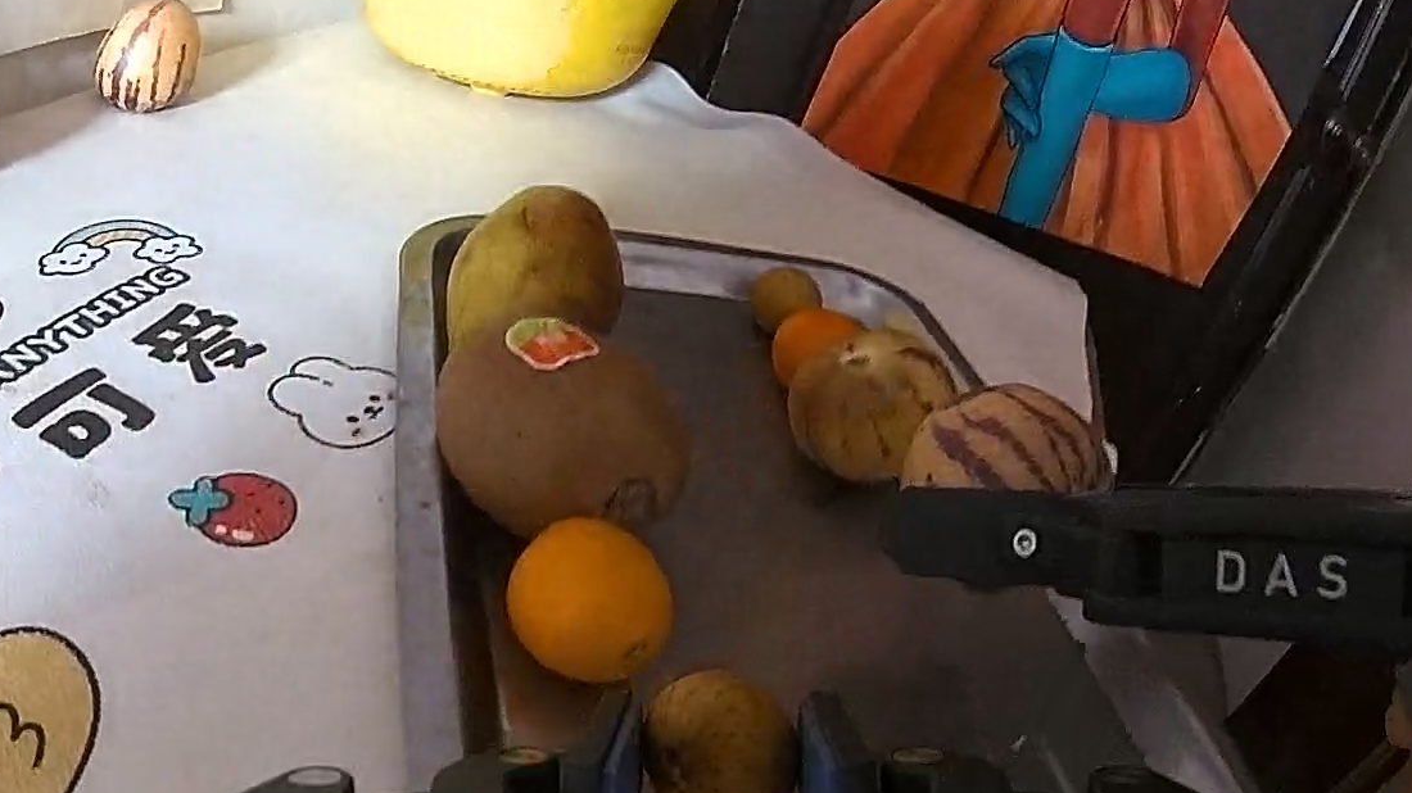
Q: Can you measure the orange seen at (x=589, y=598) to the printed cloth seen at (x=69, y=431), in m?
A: 0.144 m.
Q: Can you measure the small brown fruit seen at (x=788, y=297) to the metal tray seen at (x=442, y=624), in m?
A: 0.197 m.
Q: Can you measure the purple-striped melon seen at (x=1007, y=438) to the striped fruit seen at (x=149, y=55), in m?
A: 0.373 m.
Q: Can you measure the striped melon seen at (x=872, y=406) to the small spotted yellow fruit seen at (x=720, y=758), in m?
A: 0.155 m.
